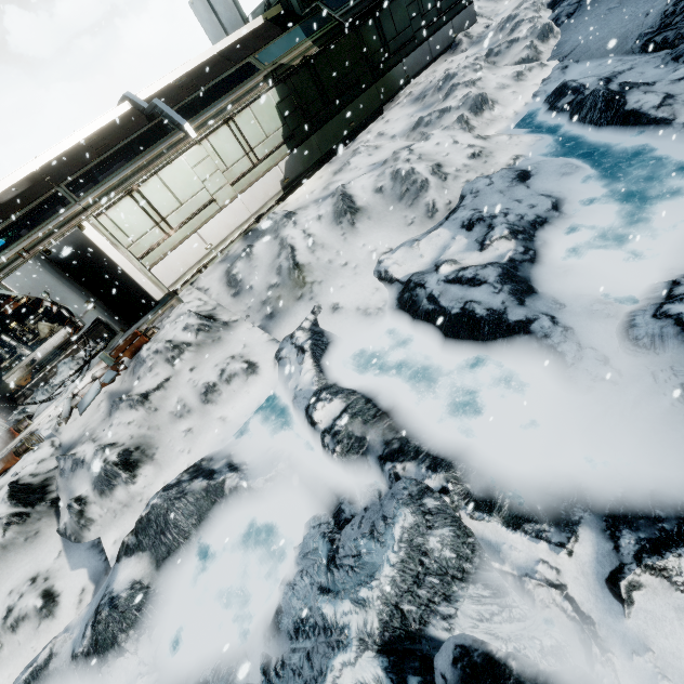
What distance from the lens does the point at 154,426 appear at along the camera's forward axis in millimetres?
7022

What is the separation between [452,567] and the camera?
3430mm

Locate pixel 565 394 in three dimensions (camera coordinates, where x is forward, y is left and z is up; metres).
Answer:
(4.33, -2.79, -0.65)

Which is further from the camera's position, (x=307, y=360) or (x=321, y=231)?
(x=321, y=231)

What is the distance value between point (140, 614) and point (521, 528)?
5203 mm

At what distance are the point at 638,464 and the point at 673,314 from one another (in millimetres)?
1824

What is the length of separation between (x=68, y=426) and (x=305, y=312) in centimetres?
640

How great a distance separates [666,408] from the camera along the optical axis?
145 inches

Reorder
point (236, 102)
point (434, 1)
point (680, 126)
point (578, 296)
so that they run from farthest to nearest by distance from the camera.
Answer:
point (434, 1) > point (236, 102) > point (680, 126) > point (578, 296)

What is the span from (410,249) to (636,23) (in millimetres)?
9539

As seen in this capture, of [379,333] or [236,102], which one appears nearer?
[379,333]

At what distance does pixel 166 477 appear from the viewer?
21.3 ft

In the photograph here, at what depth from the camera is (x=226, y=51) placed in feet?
40.2

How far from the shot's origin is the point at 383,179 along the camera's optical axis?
9232 millimetres

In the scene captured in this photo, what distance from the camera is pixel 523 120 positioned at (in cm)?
1017

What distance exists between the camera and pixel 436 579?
338 cm

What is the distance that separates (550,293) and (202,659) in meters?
6.79

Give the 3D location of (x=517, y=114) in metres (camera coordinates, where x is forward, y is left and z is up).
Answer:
(10.08, -5.12, 6.64)

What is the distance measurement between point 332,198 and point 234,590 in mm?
8912

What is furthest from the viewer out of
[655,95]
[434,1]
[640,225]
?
[434,1]

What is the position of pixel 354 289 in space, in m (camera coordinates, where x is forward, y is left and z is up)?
(7.72, -0.28, 1.17)

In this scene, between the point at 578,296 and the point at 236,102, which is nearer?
the point at 578,296

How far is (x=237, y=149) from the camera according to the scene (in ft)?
35.3
